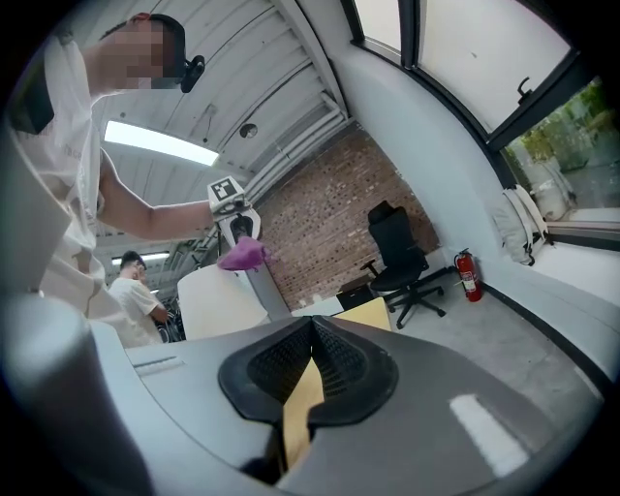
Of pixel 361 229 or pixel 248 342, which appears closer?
pixel 248 342

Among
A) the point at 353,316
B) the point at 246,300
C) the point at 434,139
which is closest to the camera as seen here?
the point at 246,300

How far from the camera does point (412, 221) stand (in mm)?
1687

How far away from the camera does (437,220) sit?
138.1cm

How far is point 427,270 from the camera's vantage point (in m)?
1.65

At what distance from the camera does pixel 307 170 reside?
2.20 m

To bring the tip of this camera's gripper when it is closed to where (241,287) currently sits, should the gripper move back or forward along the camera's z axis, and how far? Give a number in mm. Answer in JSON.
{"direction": "forward", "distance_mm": 228}

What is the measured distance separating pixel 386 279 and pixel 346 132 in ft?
7.01

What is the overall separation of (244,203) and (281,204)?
221.2cm

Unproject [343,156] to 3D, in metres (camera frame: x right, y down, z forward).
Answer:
(0.452, -1.283, 1.957)

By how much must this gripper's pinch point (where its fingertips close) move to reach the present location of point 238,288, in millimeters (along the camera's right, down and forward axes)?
(-169, 54, 214)

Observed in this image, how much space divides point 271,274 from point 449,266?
9.226 ft

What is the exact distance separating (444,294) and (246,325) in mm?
1823

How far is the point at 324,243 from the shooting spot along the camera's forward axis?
7.245ft

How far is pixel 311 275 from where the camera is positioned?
234.9cm

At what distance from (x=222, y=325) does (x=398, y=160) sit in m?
2.11

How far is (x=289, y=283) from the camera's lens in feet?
8.32

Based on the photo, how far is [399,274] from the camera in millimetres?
1258

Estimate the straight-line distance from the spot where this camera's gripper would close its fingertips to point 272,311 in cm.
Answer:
246.0

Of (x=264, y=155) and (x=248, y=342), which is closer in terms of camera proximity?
(x=248, y=342)

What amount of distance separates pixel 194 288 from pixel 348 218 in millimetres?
1973

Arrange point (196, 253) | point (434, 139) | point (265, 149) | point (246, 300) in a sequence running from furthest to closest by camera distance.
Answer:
point (196, 253)
point (265, 149)
point (434, 139)
point (246, 300)

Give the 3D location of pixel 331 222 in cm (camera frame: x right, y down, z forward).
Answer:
(28.0, -31.1, 213.0)

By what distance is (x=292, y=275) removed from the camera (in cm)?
249.5

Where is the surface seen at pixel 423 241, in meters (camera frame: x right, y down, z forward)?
(1.447, -0.022, 1.648)

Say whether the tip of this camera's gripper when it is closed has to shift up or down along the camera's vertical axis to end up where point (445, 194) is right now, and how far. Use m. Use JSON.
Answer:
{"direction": "up", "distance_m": 0.476}

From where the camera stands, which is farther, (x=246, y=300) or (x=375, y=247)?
(x=375, y=247)
